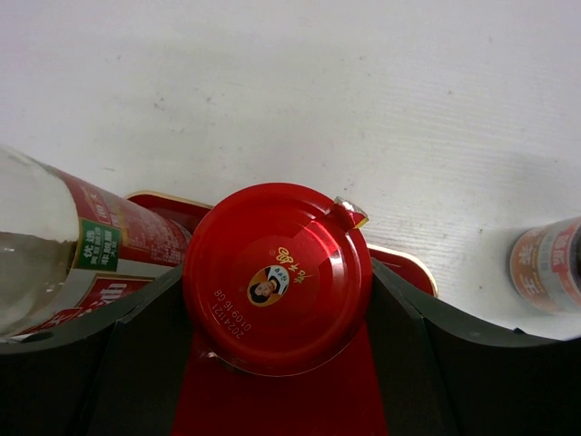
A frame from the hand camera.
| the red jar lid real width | 6.3 cm. |
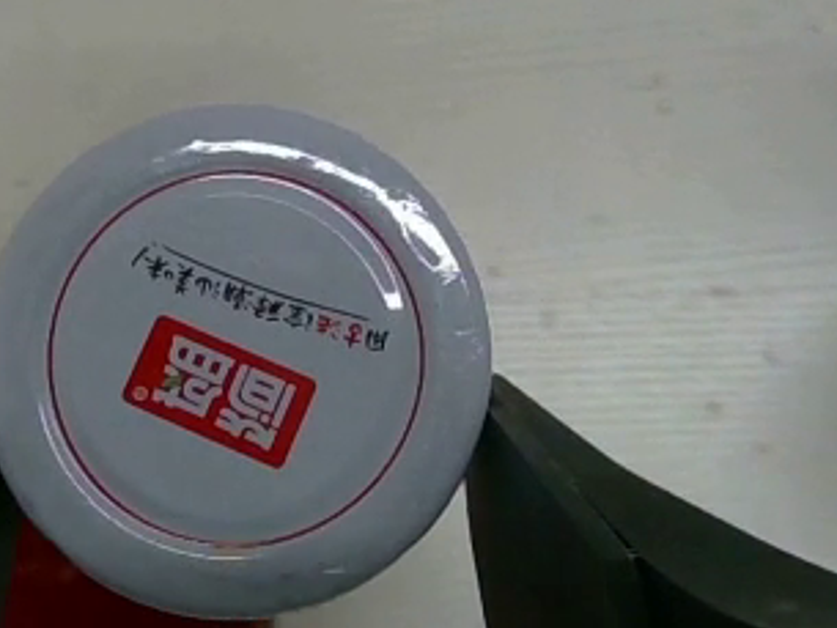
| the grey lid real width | 6.0 cm. |
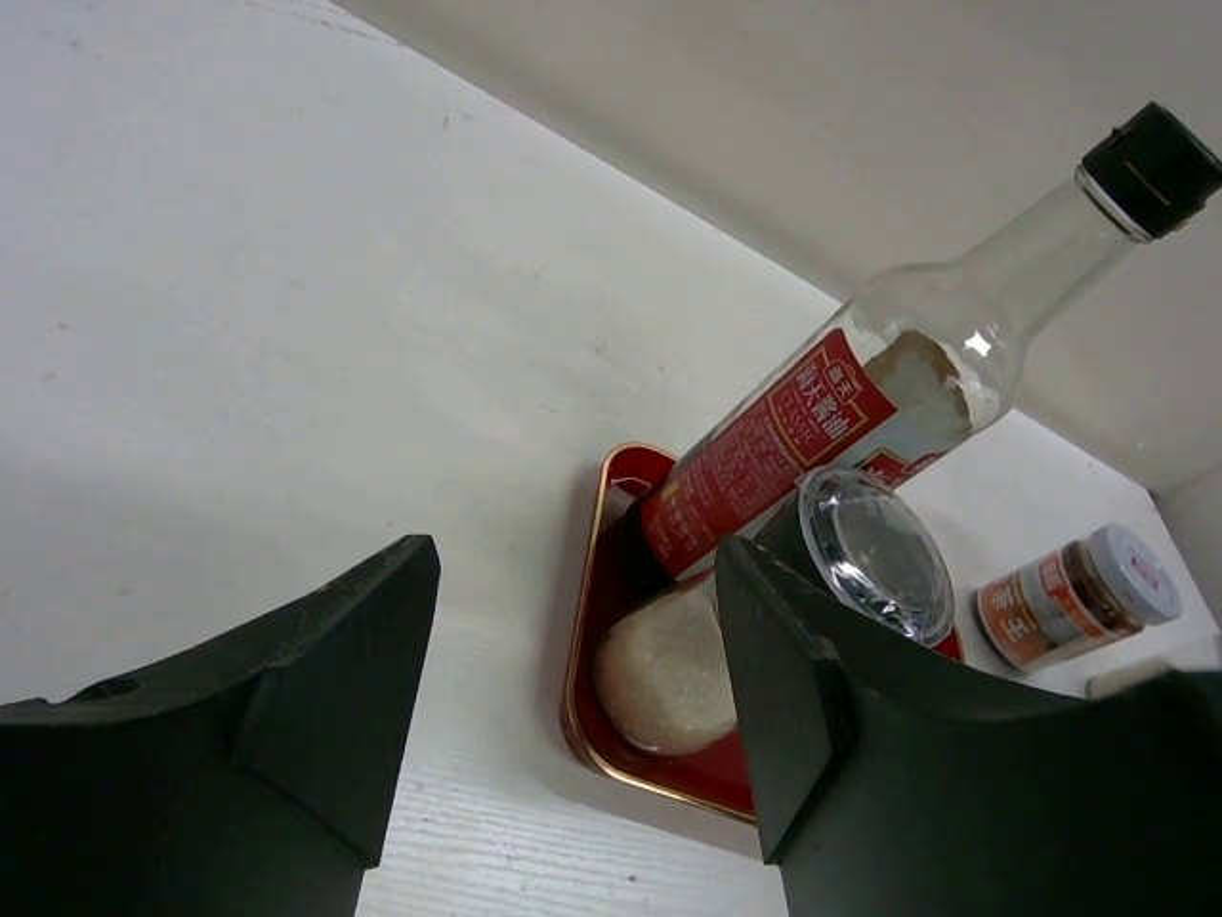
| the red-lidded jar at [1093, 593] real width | 5.8 cm. |
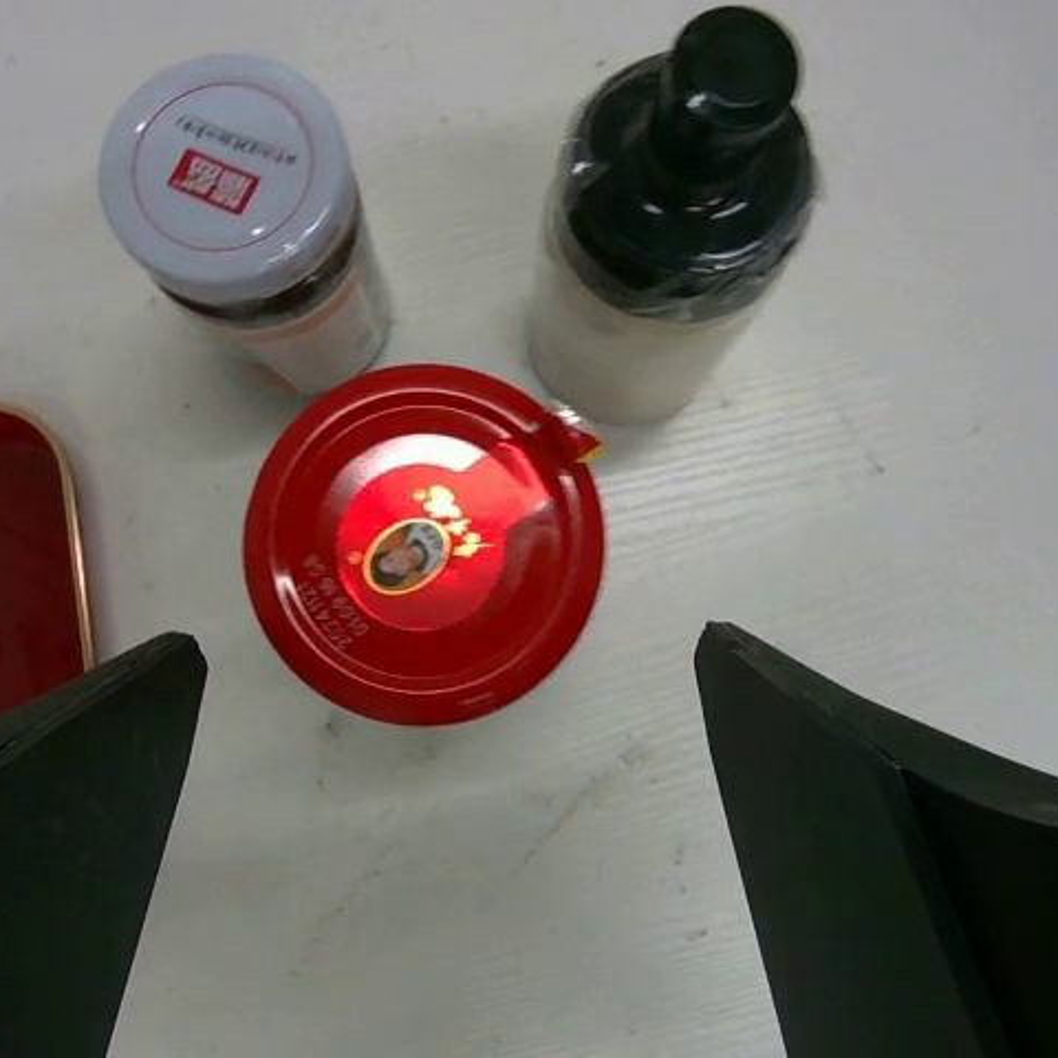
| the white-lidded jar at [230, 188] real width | 5.5 cm. |
